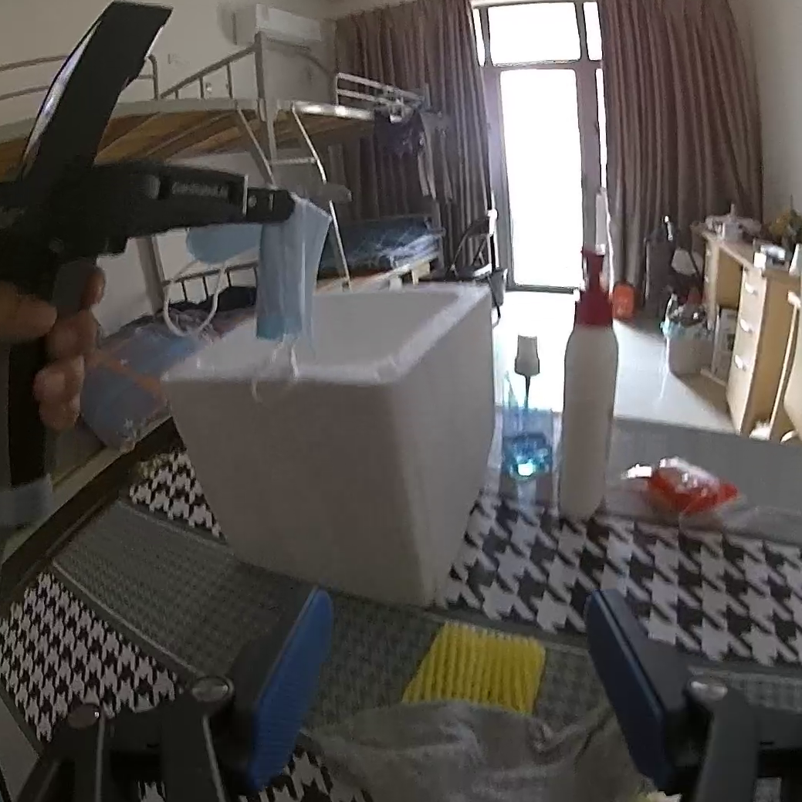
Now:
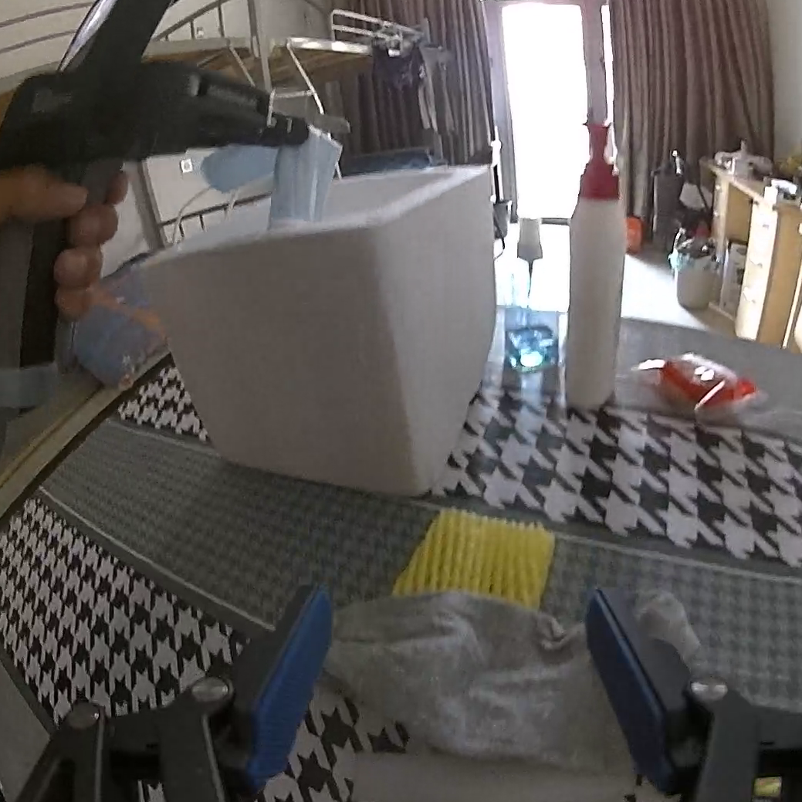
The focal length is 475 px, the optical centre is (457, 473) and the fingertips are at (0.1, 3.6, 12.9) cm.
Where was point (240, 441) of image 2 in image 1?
[254, 545]
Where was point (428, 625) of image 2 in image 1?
[436, 732]
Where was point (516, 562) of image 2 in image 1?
[512, 672]
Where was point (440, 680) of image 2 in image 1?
[447, 779]
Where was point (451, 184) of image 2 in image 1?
[457, 314]
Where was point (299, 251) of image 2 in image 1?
[314, 394]
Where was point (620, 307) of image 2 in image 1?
[611, 416]
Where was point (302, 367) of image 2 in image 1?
[317, 493]
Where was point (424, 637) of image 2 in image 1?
[432, 743]
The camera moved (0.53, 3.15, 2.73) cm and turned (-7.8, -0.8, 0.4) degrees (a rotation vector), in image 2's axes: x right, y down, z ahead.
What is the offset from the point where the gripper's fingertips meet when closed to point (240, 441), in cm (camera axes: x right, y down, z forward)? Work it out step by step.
In image 1: (254, 545)
Lens distortion: too large to triangulate
Estimated depth: about 28.9 cm
Right of the camera: about -14.3 cm
Down from the camera: about -2.1 cm
From the fingertips = (right, down, depth) - fingertips = (-14.3, -2.1, 28.9) - (0.1, 3.6, 12.9) = (-14.4, -5.7, 16.0) cm
Between the fingers? no
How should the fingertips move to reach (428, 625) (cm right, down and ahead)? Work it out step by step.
In image 1: (436, 732)
Lens distortion: too large to triangulate
Estimated depth: about 20.1 cm
Right of the camera: about -1.3 cm
Down from the camera: about 6.7 cm
From the fingertips = (right, down, depth) - fingertips = (-1.3, 6.7, 20.1) - (0.1, 3.6, 12.9) = (-1.4, 3.1, 7.2) cm
Between the fingers? no
